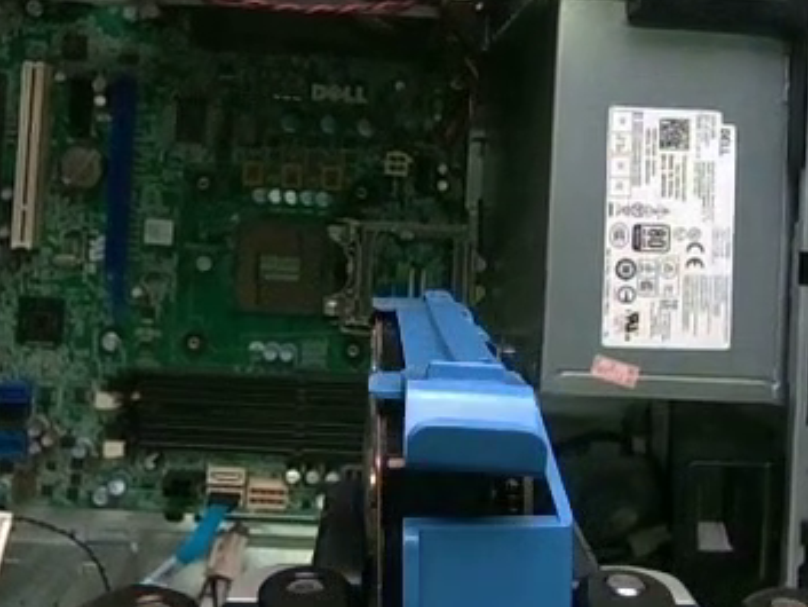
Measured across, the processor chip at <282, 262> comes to 0.043 meters.
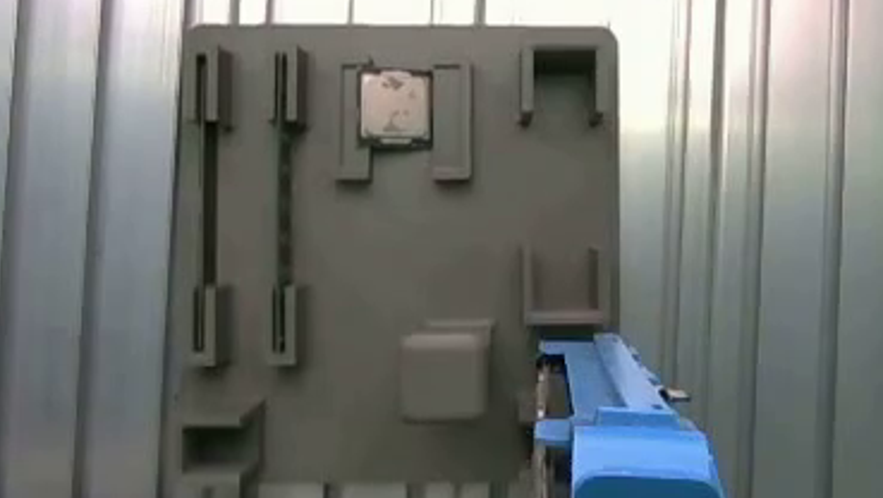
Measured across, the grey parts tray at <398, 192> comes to 0.207 meters.
